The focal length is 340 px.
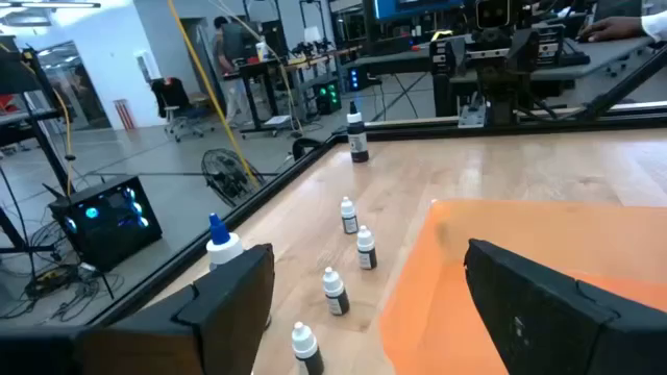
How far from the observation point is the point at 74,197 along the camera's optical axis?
206.6cm

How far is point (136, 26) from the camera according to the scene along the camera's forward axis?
493.1 cm

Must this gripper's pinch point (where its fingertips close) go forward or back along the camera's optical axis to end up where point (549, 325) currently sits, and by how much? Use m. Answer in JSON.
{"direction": "back", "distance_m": 0.040}

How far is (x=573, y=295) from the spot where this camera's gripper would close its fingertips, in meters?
0.06

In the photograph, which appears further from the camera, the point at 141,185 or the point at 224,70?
the point at 224,70

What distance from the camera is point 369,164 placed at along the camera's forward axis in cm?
65.6

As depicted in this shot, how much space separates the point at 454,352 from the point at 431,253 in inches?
3.80

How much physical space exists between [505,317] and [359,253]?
27.9 cm

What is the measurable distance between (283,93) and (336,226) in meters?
4.65

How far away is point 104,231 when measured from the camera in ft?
6.97

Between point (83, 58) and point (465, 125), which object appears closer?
point (465, 125)

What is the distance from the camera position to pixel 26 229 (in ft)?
8.62

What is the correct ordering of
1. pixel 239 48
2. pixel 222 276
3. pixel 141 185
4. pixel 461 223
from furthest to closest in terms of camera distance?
pixel 239 48
pixel 141 185
pixel 461 223
pixel 222 276

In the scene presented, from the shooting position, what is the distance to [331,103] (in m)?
4.84

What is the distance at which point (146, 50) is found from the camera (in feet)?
16.66

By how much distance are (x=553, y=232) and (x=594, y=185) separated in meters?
0.19

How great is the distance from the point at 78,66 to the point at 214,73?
7.349 feet

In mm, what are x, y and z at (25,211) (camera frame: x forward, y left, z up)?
(3003, 2793, -188)

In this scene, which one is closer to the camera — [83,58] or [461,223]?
[461,223]

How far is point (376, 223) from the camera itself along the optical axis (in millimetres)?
450

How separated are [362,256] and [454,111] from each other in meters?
0.88

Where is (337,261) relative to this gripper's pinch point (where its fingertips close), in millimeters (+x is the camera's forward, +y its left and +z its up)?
(278, 9, -62)

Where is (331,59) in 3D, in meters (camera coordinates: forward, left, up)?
(4.596, 0.060, 1.788)

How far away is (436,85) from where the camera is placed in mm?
1101

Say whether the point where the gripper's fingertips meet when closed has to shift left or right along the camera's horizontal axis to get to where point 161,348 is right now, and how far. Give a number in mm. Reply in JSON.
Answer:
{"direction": "left", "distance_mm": 36}

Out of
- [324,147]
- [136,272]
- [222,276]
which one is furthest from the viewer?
[136,272]

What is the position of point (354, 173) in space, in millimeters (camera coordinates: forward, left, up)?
(624, -34, 32)
